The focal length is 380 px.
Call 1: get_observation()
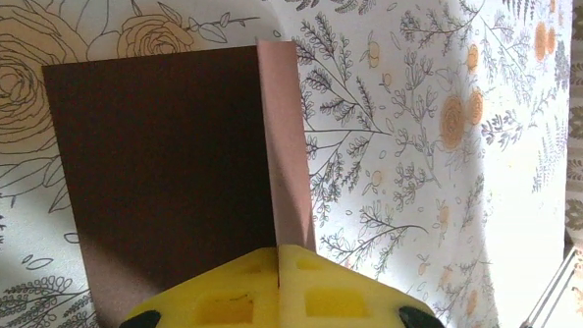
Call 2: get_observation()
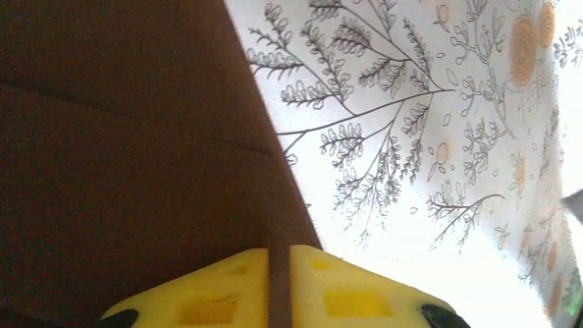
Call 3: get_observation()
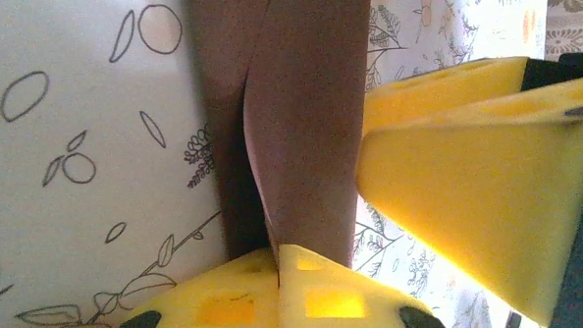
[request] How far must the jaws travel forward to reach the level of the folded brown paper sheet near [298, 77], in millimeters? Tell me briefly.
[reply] Approx. 22 mm.
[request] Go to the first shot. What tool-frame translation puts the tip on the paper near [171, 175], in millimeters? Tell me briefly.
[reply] The fingertips need to go 34 mm to the left, 4 mm up and 34 mm forward.
